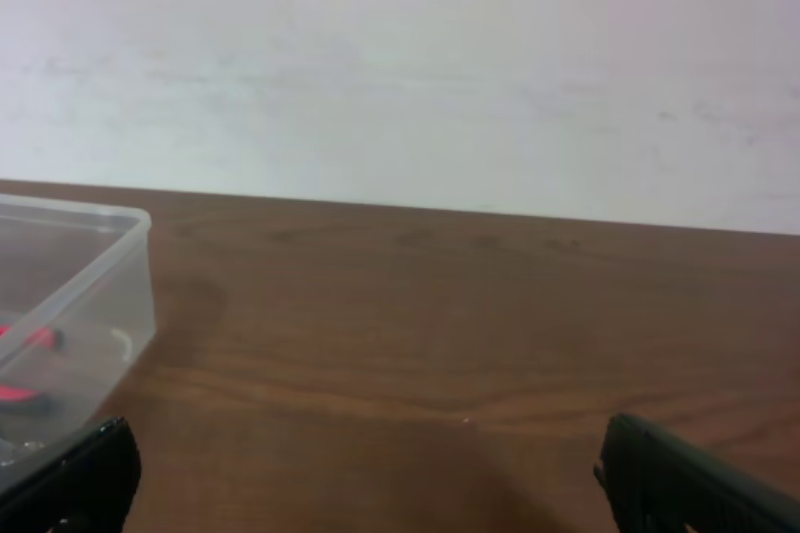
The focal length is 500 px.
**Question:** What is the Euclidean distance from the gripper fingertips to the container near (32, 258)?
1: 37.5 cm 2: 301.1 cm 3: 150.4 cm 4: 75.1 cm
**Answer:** 1

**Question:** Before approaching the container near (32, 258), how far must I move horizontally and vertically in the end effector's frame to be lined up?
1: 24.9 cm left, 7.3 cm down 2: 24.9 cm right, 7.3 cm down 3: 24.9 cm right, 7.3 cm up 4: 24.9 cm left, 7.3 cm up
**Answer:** 1

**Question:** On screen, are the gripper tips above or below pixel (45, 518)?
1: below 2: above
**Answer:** 2

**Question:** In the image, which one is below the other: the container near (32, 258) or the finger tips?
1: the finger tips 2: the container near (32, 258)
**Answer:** 1

